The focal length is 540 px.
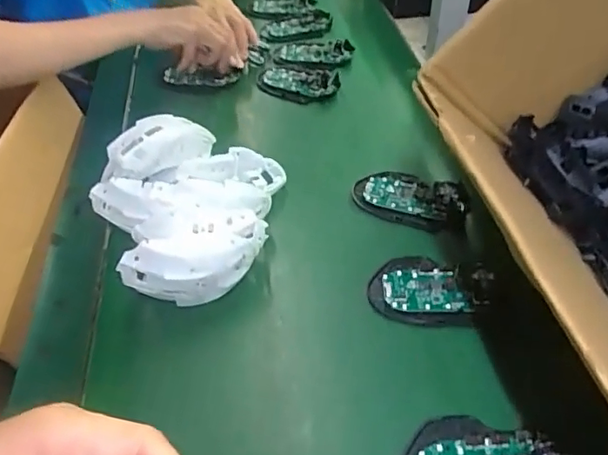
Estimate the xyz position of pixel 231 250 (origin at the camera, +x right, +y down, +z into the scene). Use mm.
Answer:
(-59, 19, 437)

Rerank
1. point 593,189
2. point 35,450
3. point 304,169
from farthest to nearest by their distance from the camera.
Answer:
point 304,169, point 593,189, point 35,450

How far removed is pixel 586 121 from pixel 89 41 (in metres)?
0.525

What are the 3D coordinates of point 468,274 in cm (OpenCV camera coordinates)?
(14.2, 4.1, 46.2)

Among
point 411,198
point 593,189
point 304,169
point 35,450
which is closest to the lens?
point 35,450

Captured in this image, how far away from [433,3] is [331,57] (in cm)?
21.3

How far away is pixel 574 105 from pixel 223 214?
0.325m

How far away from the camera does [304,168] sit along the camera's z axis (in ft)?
2.032

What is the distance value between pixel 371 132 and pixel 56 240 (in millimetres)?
374

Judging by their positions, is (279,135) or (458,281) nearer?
(458,281)

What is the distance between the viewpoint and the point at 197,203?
454mm

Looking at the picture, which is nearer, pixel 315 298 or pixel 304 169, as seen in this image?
pixel 315 298

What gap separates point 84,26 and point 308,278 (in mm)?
390

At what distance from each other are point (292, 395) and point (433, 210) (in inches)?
9.00

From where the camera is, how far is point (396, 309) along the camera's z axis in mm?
451

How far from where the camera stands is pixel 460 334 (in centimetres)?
43.9

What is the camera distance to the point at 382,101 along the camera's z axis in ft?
2.275

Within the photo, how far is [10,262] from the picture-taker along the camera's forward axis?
66.2 centimetres

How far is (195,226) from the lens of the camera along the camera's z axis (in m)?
0.448

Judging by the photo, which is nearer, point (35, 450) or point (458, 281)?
point (35, 450)

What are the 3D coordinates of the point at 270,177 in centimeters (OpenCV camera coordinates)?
(-3.5, -5.3, 57.0)

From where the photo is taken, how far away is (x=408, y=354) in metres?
0.436

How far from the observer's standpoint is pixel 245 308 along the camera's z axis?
461mm
